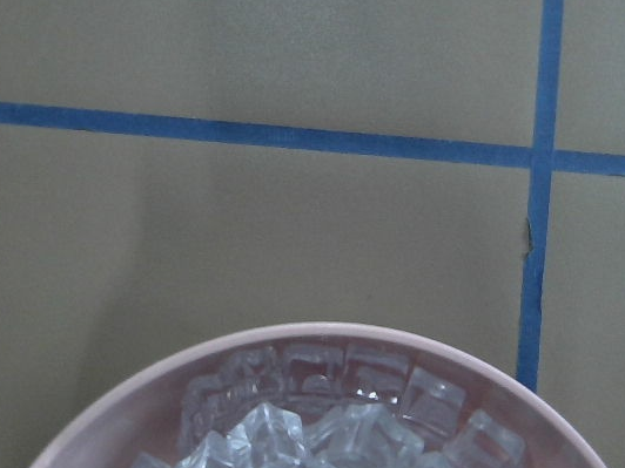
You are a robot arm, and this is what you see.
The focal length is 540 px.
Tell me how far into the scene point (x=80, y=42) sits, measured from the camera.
10 inches
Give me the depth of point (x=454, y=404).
8 inches
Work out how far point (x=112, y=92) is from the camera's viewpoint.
10 inches
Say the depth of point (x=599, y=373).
10 inches
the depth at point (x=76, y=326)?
10 inches
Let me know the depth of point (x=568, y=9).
10 inches
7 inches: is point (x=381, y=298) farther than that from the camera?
Yes
